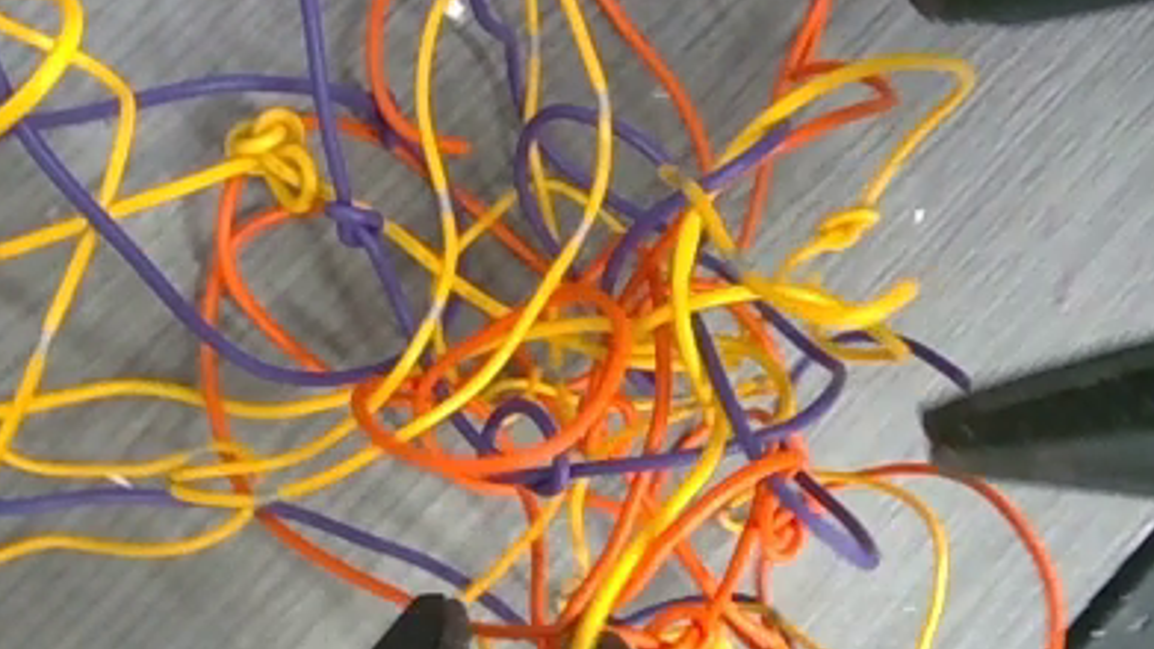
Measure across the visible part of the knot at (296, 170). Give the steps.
Actual size ≈ 1.4 cm
Opposite edges: (250, 121), (323, 198)
Size in pixels = √((323 − 250)² + (198 − 121)²) = 106 px
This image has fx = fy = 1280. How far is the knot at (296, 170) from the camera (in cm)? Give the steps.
Depth = focal length × actual size ÷ size in pixels = 1280 × 1.4 ÷ 106 = 16.9 cm
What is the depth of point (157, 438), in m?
0.177
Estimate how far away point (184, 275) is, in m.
0.173
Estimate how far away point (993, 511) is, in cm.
26.1
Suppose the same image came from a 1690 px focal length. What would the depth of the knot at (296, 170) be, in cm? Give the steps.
Depth = focal length × actual size ÷ size in pixels = 1690 × 1.4 ÷ 106 = 22.3 cm
